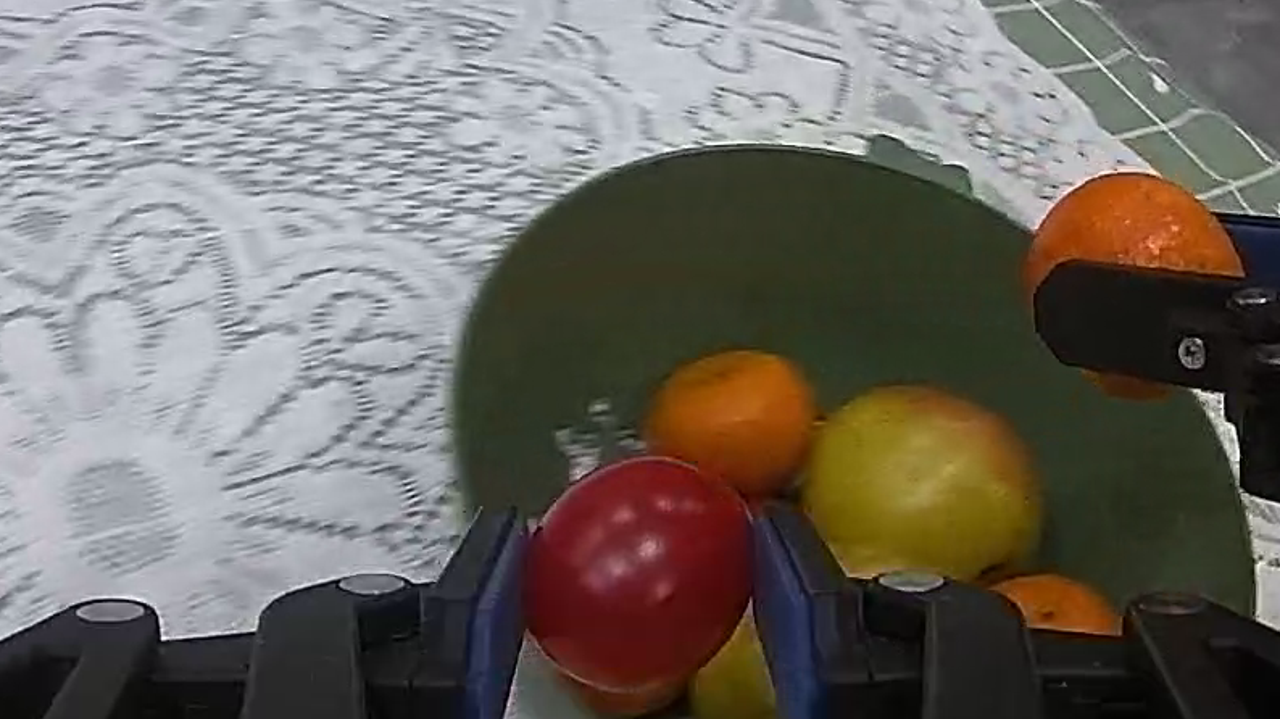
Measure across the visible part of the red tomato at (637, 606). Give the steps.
True span ≈ 3.1 cm
Opposite edges: (637, 458), (637, 690)
Apparent span = 690 − 458 = 232 px
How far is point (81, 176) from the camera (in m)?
0.370
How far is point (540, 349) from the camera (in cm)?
30.3
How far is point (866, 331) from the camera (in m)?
0.355
